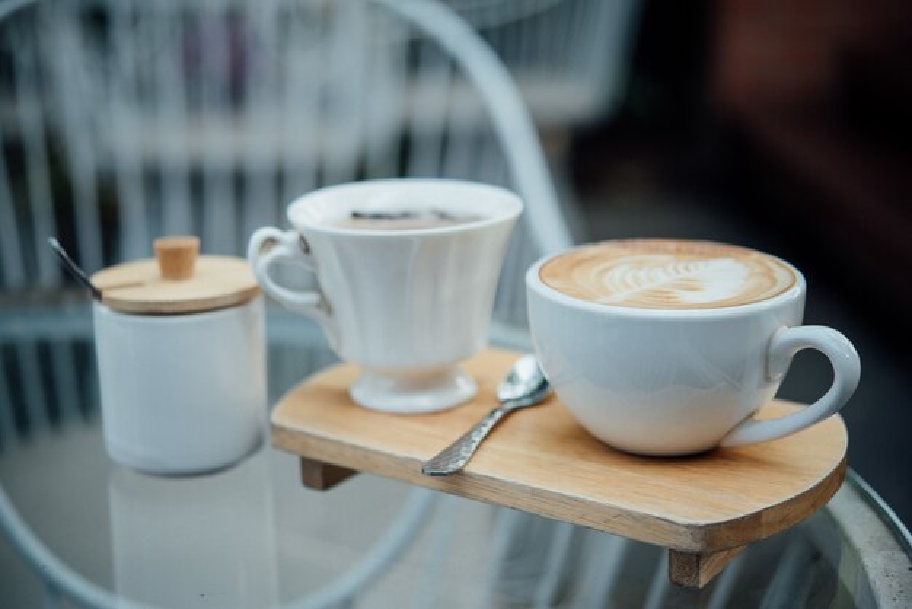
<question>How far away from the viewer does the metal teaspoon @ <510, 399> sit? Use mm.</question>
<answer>About 690 mm.</answer>
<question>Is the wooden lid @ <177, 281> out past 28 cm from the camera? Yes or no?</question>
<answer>yes</answer>
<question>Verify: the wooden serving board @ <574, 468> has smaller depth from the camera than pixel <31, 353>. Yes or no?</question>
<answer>yes</answer>
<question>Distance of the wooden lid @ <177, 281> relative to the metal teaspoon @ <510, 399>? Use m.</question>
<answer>Looks like 0.15 m.</answer>
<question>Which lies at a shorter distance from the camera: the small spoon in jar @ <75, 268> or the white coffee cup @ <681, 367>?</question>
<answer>Should be the white coffee cup.</answer>
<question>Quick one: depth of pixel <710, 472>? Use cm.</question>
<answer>It's about 62 cm away.</answer>
